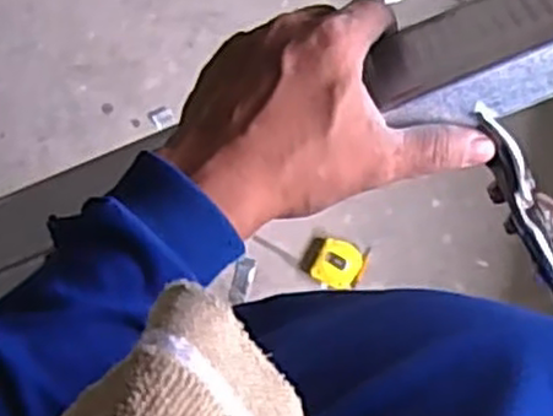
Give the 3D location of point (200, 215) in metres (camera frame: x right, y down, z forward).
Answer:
(-0.032, 0.003, 0.359)

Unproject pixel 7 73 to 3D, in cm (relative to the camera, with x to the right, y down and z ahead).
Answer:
(-42.0, -21.1, 133.7)

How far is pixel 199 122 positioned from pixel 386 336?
12.9cm

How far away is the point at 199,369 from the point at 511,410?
135mm

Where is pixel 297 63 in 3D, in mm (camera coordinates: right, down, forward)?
(9, -65, 385)

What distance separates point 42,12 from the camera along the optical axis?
4.392ft

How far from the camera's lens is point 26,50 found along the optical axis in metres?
1.338

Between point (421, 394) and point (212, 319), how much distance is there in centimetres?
13.2

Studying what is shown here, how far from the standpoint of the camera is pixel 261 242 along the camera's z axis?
1331mm

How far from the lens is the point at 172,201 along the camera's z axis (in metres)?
0.362

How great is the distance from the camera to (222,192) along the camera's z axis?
1.201ft

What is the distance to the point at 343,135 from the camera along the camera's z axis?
38.1 cm

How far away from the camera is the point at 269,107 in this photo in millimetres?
378

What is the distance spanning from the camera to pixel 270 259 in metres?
1.313

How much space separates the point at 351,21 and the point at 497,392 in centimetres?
19.2

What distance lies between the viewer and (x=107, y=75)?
4.418 feet

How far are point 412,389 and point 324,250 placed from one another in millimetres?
994
